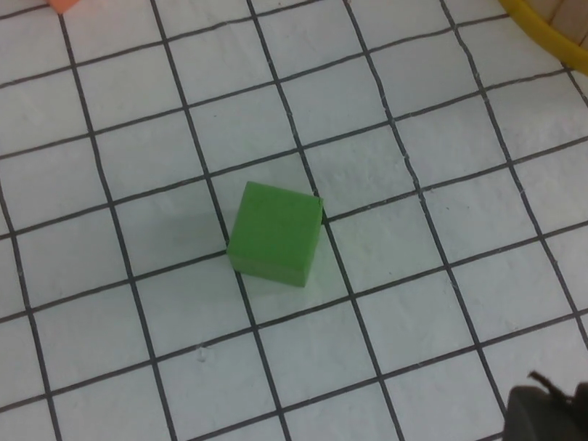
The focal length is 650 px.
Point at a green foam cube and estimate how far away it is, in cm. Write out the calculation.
Position in the image: (279, 220)
Edge pixels: (235, 224), (316, 244)
Size in pixels = √((316 - 235)² + (244 - 224)²) = 83 px
True size ≈ 3.6 cm
Distance from the camera = focal length · true size / size in pixels = 650 · 3.6 / 83 = 28.2 cm
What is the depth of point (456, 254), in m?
0.319
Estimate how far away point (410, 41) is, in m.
0.352
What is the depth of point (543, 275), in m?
0.317
